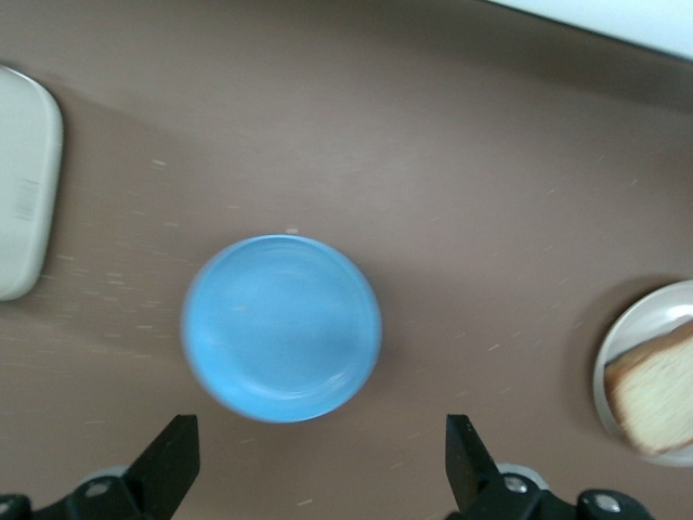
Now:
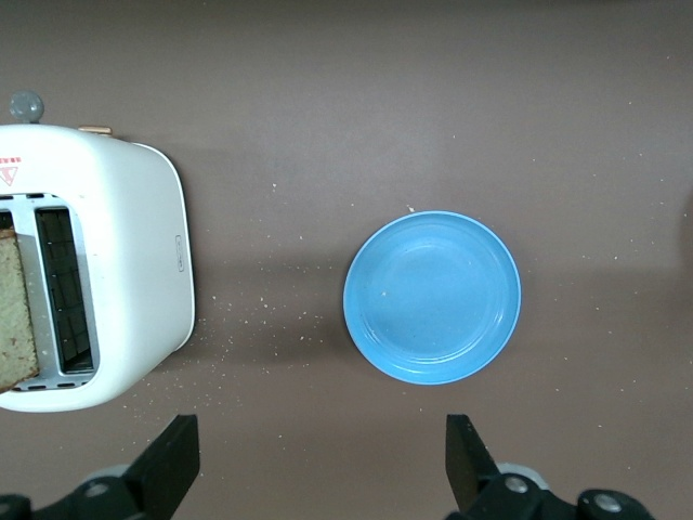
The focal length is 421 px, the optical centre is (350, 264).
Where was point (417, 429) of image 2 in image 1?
[240, 460]
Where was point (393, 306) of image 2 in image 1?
[246, 323]
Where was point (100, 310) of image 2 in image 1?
out of view
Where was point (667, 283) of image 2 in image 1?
[543, 389]
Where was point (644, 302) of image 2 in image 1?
[514, 402]
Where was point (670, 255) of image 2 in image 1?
[554, 361]
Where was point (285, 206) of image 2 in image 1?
[165, 187]
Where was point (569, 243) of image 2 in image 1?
[450, 316]
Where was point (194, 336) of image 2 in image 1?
[36, 291]
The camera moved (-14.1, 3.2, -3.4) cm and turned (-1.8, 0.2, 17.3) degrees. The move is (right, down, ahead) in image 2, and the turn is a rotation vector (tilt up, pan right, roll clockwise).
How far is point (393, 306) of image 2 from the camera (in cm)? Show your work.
In image 1: (246, 323)
Lens distortion: small
Without the rotation = (246, 323) rotated by (1.8, -0.2, -17.3) degrees = (265, 338)
Disparity in x = 265 − 393 = -128 px
Pixels from centre = 265 − 350 = -85 px
Depth = (focal length × move right − pixels from centre × move ahead) / disparity = (421 × (-14.1) − (-85) × (-3.4)) / (-128) = (-5936.1 − 289) / (-128) = -6225.1 / (-128) = 48.6 cm
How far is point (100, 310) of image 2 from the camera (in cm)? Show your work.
In image 1: out of view, so can't triangulate
Depth by eye ≈ 31.4 cm
